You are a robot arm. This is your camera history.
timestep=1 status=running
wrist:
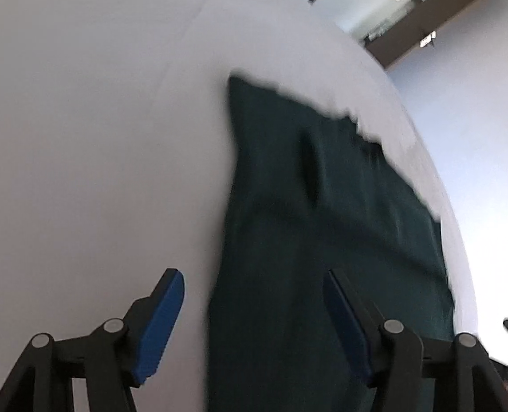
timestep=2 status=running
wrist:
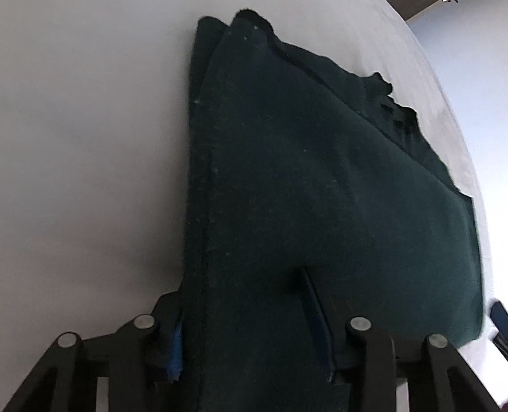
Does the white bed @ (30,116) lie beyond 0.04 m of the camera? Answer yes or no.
yes

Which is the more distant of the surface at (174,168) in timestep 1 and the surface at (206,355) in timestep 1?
The surface at (174,168) in timestep 1, by depth.

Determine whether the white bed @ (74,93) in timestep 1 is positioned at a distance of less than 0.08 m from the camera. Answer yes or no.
no

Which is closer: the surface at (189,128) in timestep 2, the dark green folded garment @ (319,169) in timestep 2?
The closer one is the surface at (189,128) in timestep 2.

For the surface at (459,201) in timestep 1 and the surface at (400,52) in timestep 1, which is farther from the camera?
The surface at (400,52) in timestep 1, it's more distant.

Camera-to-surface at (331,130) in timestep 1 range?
I'd estimate 0.351 m.

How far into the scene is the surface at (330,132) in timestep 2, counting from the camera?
Around 0.163 m.

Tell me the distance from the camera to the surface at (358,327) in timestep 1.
Somewhere near 0.076 m.

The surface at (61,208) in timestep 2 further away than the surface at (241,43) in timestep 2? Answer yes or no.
no

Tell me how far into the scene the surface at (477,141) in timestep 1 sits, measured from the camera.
Somewhere near 1.175 m.

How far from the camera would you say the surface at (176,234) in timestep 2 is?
0.098 m, roughly.

